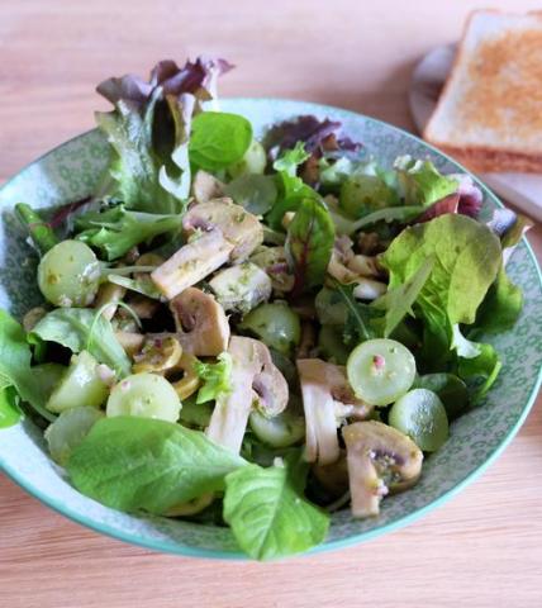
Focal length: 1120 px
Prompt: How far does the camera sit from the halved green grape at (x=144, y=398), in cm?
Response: 36.7 centimetres

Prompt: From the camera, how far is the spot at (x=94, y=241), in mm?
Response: 421 millimetres

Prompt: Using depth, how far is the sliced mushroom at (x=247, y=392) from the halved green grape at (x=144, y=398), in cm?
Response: 3.7 centimetres

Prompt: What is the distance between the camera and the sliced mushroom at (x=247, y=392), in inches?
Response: 15.1 inches

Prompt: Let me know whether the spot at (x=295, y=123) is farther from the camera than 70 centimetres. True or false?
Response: False

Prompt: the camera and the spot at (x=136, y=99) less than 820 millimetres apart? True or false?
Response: True

